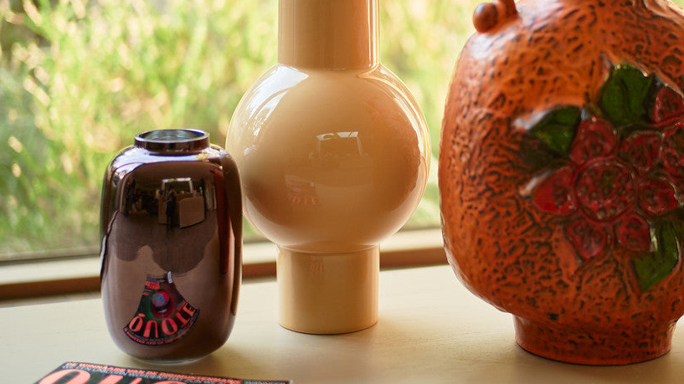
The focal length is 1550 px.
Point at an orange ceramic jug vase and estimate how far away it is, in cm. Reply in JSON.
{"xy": [594, 131], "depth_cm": 133.4}
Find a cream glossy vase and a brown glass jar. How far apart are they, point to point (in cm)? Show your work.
Cream glossy vase: pixel (330, 156), depth ≈ 142.5 cm
Brown glass jar: pixel (171, 247), depth ≈ 137.0 cm
Difference in the image plane ≈ 15.6 cm
Depth difference = 142.5 - 137.0 = 5.5 cm
Total distance = √(difference in the image plane² + depth difference²) = √(15.6² + 5.5²) = 16.5 cm
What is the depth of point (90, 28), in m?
1.850
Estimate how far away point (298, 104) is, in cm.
143.9
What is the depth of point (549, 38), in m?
1.364
